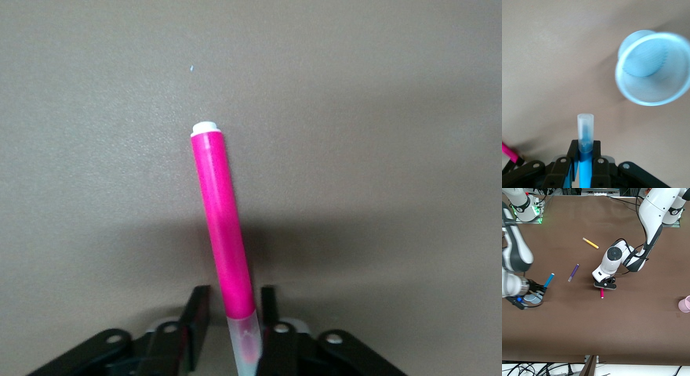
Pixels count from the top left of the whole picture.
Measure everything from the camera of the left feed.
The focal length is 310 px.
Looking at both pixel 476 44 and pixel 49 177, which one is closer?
pixel 49 177

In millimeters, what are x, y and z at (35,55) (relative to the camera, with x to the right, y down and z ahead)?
(-98, -61, 135)

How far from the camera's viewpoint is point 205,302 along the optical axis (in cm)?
15.0

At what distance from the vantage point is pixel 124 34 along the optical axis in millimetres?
140

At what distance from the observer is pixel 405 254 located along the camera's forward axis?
165mm

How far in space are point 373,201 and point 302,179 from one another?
41 mm

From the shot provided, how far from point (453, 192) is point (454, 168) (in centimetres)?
1.3

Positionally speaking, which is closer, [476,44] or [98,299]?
[98,299]

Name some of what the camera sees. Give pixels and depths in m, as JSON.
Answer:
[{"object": "pink marker", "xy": [221, 212], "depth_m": 0.140}]

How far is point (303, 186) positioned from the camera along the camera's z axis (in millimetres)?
155

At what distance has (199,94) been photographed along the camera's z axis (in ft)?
0.48

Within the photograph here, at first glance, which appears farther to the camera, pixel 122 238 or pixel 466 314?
pixel 466 314

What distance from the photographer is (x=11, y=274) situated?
0.450 feet

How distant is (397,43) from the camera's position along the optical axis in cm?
15.9

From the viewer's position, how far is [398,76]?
0.16 metres

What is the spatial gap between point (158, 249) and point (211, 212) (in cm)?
3.3

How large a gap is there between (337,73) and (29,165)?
15.4cm

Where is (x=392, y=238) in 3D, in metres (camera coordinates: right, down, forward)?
(0.075, 0.026, 0.164)
